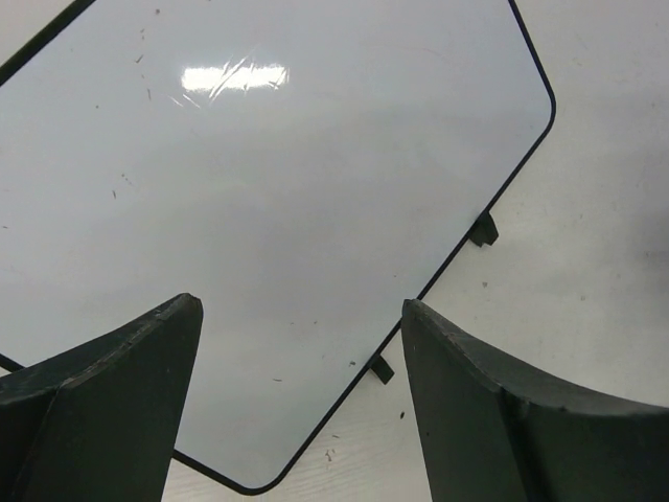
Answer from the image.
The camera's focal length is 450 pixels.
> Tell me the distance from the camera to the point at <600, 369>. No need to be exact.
16 in
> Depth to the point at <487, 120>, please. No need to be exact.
15 in
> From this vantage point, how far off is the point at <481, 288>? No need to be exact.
16 in
